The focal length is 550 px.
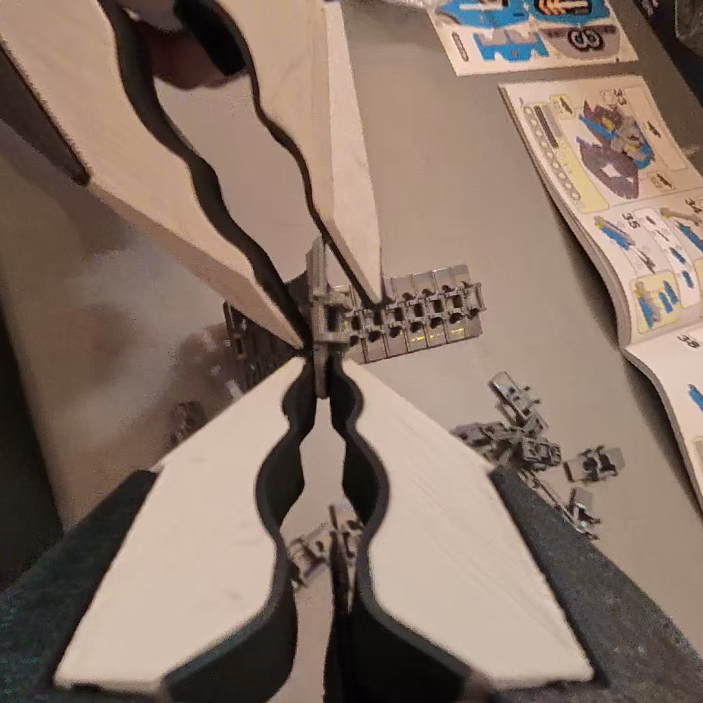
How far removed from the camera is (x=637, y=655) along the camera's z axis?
63 mm

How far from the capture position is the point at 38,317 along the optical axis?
0.228m

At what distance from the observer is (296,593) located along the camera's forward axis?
221 mm

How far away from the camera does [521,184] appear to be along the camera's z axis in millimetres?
360

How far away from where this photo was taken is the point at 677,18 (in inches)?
17.72

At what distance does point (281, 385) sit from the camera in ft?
0.387

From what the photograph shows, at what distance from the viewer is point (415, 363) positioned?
0.285 m

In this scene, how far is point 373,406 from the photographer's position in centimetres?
11.1

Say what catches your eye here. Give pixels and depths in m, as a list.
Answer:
- sticker sheet (526, 2): 0.424 m
- single grey link (322, 331): 0.134 m
